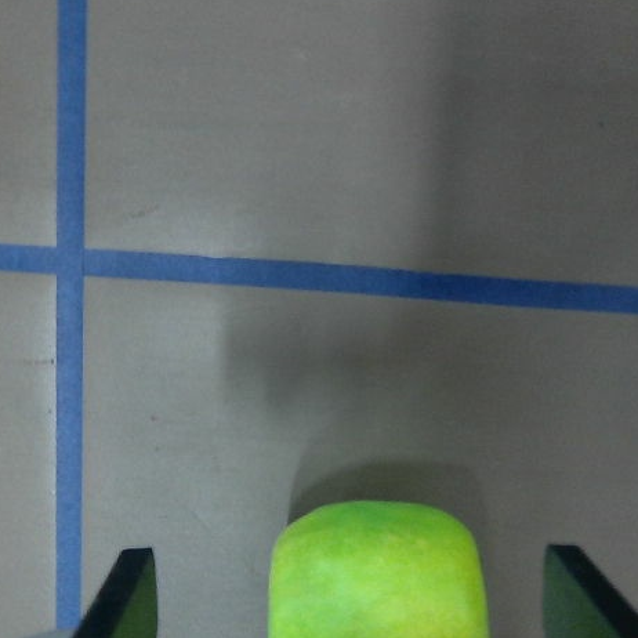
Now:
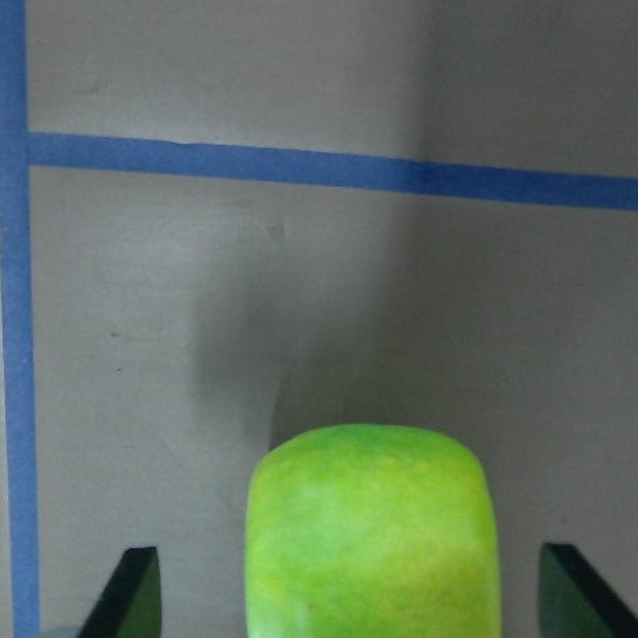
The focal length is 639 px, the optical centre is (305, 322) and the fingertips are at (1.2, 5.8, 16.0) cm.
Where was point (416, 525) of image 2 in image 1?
[416, 596]
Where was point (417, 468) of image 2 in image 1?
[417, 545]
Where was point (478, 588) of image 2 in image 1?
out of view
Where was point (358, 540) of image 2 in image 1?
[366, 609]
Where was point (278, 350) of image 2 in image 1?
[296, 431]
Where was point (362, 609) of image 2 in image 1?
out of view
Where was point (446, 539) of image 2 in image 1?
[442, 608]
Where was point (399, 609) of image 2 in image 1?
out of view
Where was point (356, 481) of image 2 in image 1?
[364, 556]
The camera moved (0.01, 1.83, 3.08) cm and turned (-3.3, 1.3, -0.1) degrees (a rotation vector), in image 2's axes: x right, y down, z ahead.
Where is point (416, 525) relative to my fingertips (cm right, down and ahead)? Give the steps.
In image 1: (416, 596)
Lens distortion: small
With the camera's turn undone = (416, 596) rotated by (3.3, -1.3, 0.1) degrees = (398, 553)
Parallax in y = 553 - 525 = 28 px
Pixels from centre = 553 - 322 = 231 px
Depth = (focal length * move down - pixels from centre * move ahead) / parallax = (639 * 1.83 - 231 * 3.08) / 28 = (1169.37 - 711.48) / 28 = 457.89 / 28 = 16.4 cm
Right of the camera = (x - centre x) * depth / focal length = (416 - 305) * 16.4 / 639 = 2.8 cm
Down from the camera = (y - centre y) * depth / focal length = (525 - 322) * 16.4 / 639 = 5.2 cm
From the fingertips = (right, down, depth) - fingertips = (2.8, 5.2, 16.4) - (1.2, 5.8, 16.0) = (1.6, -0.6, 0.4) cm
Would the fingertips close on that exact spot? yes
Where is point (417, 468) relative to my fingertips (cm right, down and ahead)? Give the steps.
In image 1: (417, 545)
Lens distortion: small
With the camera's turn undone = (417, 545) rotated by (3.3, -1.3, 0.1) degrees = (400, 504)
Parallax in y = 504 - 468 = 36 px
Pixels from centre = 504 - 322 = 182 px
Depth = (focal length * move down - pixels from centre * move ahead) / parallax = (639 * 1.83 - 182 * 3.08) / 36 = (1169.37 - 560.56) / 36 = 608.81 / 36 = 16.9 cm
Right of the camera = (x - centre x) * depth / focal length = (417 - 305) * 16.9 / 639 = 3.0 cm
Down from the camera = (y - centre y) * depth / focal length = (468 - 322) * 16.9 / 639 = 3.9 cm
From the fingertips = (right, down, depth) - fingertips = (3.0, 3.9, 16.9) - (1.2, 5.8, 16.0) = (1.8, -1.9, 0.9) cm
Would the fingertips close on that exact spot? no
